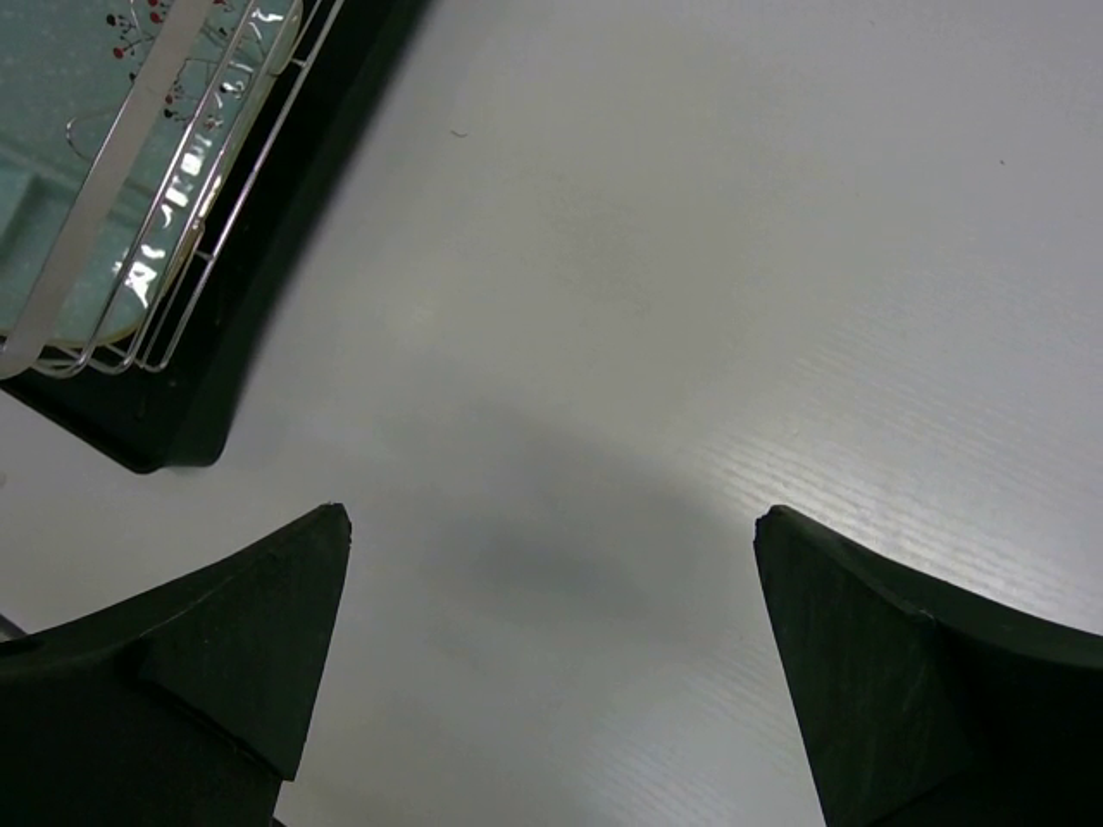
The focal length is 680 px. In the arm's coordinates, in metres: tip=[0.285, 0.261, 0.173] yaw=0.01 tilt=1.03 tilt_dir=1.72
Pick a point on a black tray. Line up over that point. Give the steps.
Black tray: pixel (169, 417)
Going straight down, the gripper lands at: (641, 524)
Error right in the image: about -0.240 m
Error up in the image: about 0.057 m
Image right, in the arm's axes = (cos(yaw), sin(yaw)) = (cos(0.01), sin(0.01)) = (1.000, 0.010)
Image up, in the arm's axes = (-sin(yaw), cos(yaw)) = (-0.010, 1.000)
Move = error right * image right + error up * image up = -0.240 * (1.000, 0.010) + 0.057 * (-0.010, 1.000) = (-0.241, 0.055) m
Target = tip + move = (0.285, 0.261) + (-0.241, 0.055) = (0.044, 0.316) m
Distance to move = sqrt((-0.241)^2 + 0.055^2) = 0.247 m
Already lined up (within 0.02 m)? 0.247 >= 0.02, so no
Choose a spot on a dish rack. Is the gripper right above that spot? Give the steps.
Dish rack: pixel (128, 343)
Going straight down, the gripper lands at: (641, 524)
Error right in the image: about -0.241 m
Error up in the image: about 0.089 m
Image right, in the arm's axes = (cos(yaw), sin(yaw)) = (cos(0.01), sin(0.01)) = (1.000, 0.010)
Image up, in the arm's axes = (-sin(yaw), cos(yaw)) = (-0.010, 1.000)
Move = error right * image right + error up * image up = -0.241 * (1.000, 0.010) + 0.089 * (-0.010, 1.000) = (-0.242, 0.087) m
Target = tip + move = (0.285, 0.261) + (-0.242, 0.087) = (0.043, 0.348) m
Distance to move = sqrt((-0.242)^2 + 0.087^2) = 0.257 m
Lined up (within 0.02 m)? 0.257 >= 0.02, so no
